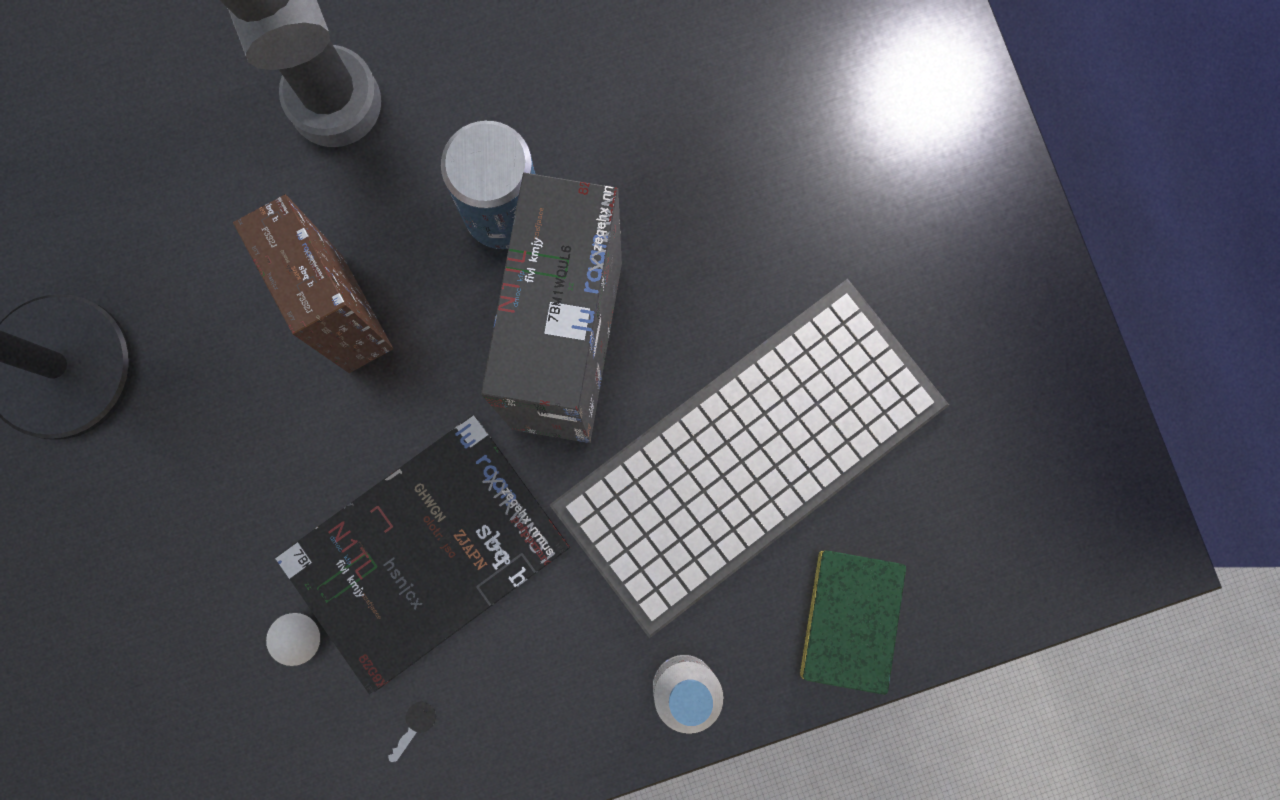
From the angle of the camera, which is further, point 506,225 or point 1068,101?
point 1068,101

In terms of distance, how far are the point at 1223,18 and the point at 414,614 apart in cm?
73.5

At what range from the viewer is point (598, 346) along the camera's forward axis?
870mm

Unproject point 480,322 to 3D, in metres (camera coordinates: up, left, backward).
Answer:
(0.063, 0.130, -0.987)

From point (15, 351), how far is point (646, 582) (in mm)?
498

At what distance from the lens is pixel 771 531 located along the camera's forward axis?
37.41 inches

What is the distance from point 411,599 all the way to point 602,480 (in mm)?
173

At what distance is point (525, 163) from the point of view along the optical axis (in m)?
0.880

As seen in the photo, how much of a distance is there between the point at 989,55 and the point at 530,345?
0.505 metres

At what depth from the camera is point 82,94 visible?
1.013m

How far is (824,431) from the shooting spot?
0.958 metres

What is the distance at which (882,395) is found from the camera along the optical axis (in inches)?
37.89

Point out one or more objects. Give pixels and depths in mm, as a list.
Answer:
- keyboard (748, 457): 958 mm
- bottle (687, 694): 828 mm

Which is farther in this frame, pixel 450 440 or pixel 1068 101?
pixel 1068 101

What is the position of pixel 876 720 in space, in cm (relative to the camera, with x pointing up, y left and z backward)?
(-47.5, -35.0, -179.8)

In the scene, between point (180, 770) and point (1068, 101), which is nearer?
point (180, 770)

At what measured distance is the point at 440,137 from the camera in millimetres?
1009

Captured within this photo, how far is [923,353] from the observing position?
98.5 cm
